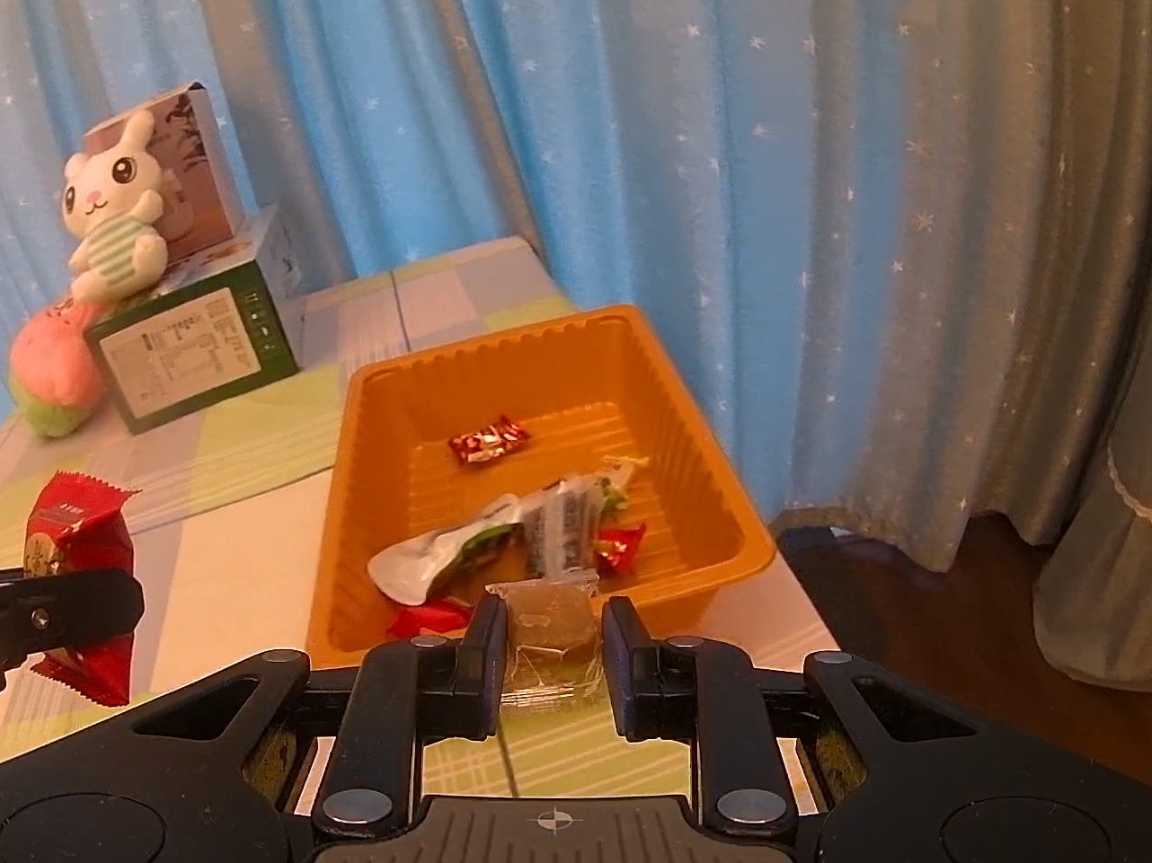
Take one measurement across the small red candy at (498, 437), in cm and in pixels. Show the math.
True span ≈ 5.2 cm
Endpoints: (457, 456), (522, 427)
Apparent span = √((522 - 457)² + (456 - 427)²) = 71 px
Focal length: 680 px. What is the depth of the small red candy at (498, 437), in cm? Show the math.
Distance from the camera = focal length · true span / apparent span = 680 · 5.2 / 71 = 49.8 cm
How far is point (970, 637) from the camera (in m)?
1.080
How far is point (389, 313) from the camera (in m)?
0.719
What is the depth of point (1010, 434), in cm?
108.5
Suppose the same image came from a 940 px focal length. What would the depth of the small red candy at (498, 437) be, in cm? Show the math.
Distance from the camera = focal length · true span / apparent span = 940 · 5.2 / 71 = 68.8 cm
